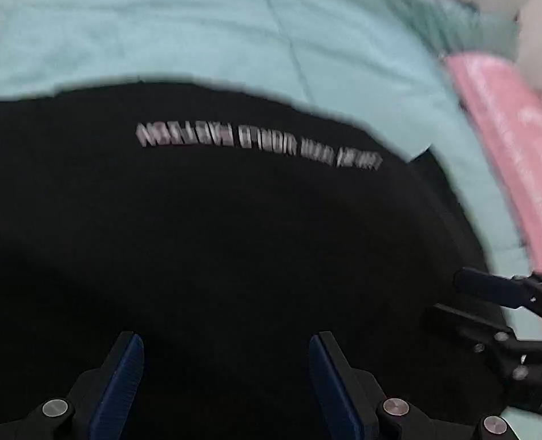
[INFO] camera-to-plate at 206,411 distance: not in the image
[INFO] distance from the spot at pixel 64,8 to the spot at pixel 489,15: 90 cm
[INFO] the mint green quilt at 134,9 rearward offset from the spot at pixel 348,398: 27 cm
